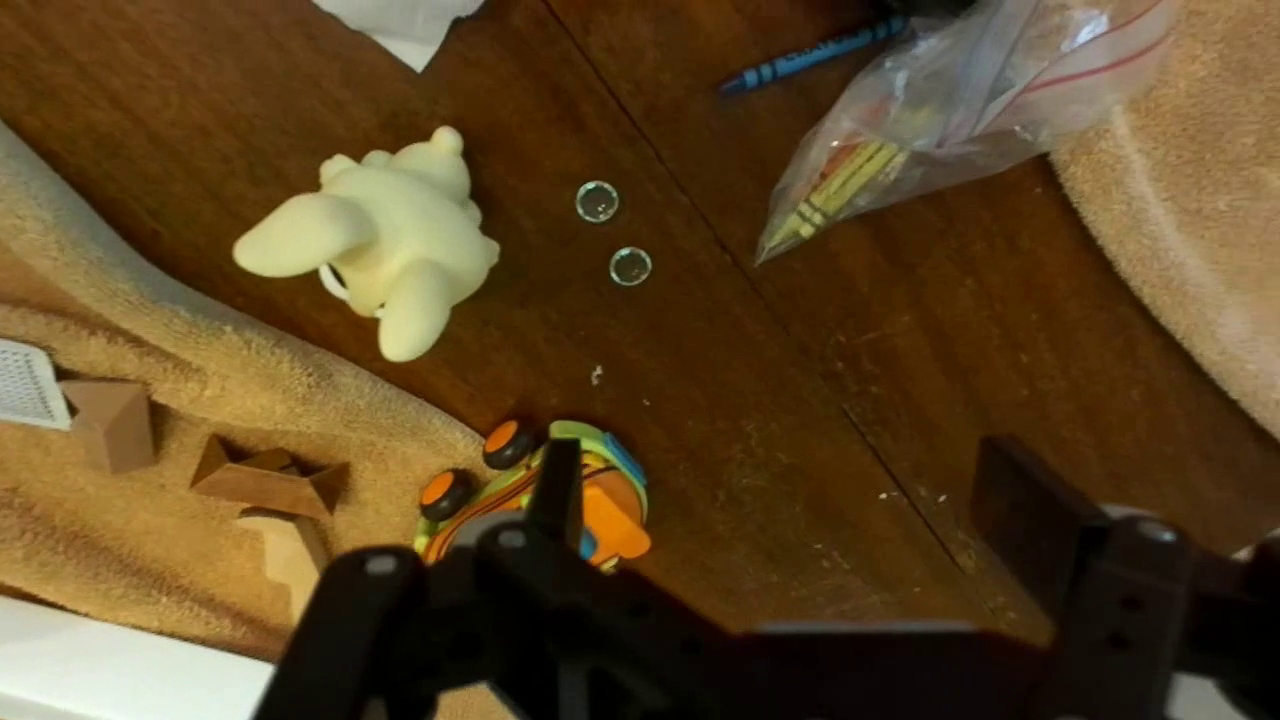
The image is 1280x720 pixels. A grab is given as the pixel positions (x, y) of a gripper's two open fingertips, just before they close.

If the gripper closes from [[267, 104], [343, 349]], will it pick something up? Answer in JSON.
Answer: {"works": true}

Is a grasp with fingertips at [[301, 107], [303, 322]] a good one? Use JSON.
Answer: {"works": true}

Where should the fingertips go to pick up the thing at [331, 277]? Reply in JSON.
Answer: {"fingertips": [[309, 110], [391, 379]]}

